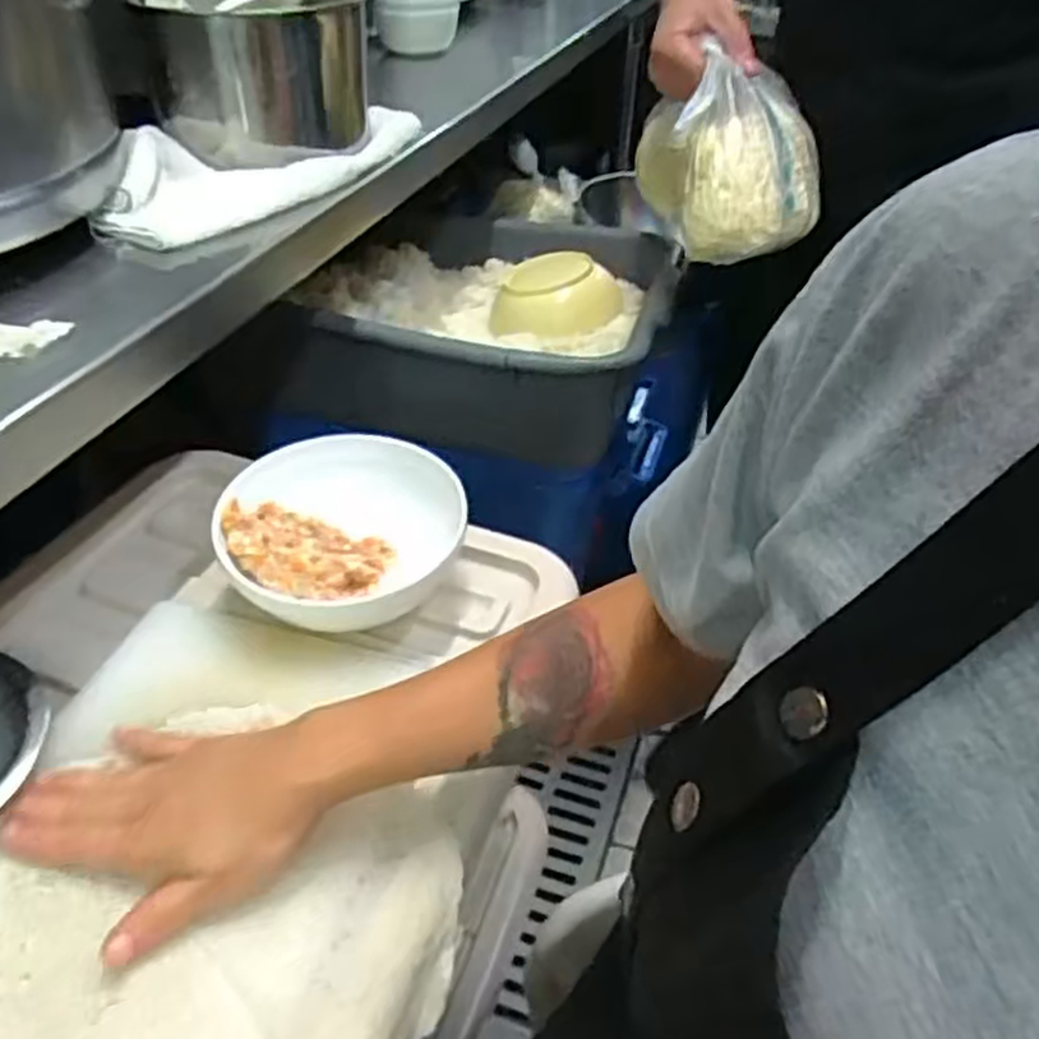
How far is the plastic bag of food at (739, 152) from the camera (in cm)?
74.7
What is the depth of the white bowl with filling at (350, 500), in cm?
61.8
